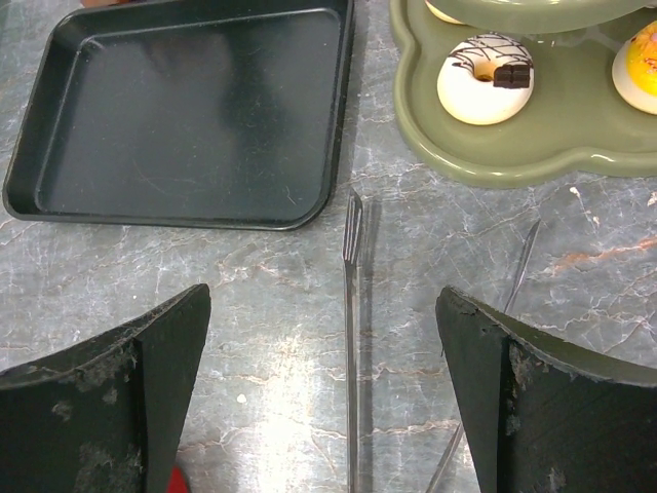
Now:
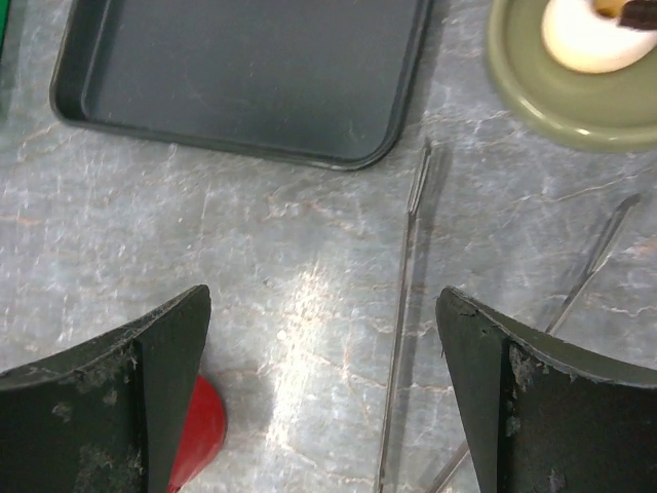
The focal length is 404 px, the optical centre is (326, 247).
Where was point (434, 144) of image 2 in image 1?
[364, 198]
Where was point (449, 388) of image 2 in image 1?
[409, 428]
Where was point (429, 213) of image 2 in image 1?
[367, 260]
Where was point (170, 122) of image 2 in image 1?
[122, 206]
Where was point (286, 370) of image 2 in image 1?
[249, 434]
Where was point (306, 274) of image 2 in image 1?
[260, 334]
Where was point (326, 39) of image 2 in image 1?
[260, 120]
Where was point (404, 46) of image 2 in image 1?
[328, 119]
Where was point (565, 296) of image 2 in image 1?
hidden
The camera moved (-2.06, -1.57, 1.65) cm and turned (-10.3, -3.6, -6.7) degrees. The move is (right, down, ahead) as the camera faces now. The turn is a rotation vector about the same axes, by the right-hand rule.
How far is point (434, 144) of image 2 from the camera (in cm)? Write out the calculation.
Same point in image 1: (364, 198)
Lens distortion: small
Without the rotation = (364, 198) rotated by (10.3, 3.6, 6.7) degrees = (402, 128)
Parallax in x = 402 − 434 = -32 px
Pixels from centre = 402 − 326 = 76 px
Depth = (focal length × move right − pixels from centre × move ahead) ÷ parallax = (404 × (-2.06) − 76 × 1.65) ÷ (-32) = (-832.24 − 125.4) ÷ (-32) = -957.64 ÷ (-32) = 29.9 cm
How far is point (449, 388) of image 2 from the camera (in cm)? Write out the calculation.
Same point in image 1: (409, 428)
Lens distortion: small
Without the rotation = (409, 428) rotated by (10.3, 3.6, 6.7) degrees = (413, 358)
Parallax in x = 413 − 449 = -36 px
Pixels from centre = 413 − 326 = 87 px
Depth = (focal length × move right − pixels from centre × move ahead) ÷ parallax = (404 × (-2.06) − 87 × 1.65) ÷ (-36) = (-832.24 − 143.55) ÷ (-36) = -975.79 ÷ (-36) = 27.1 cm
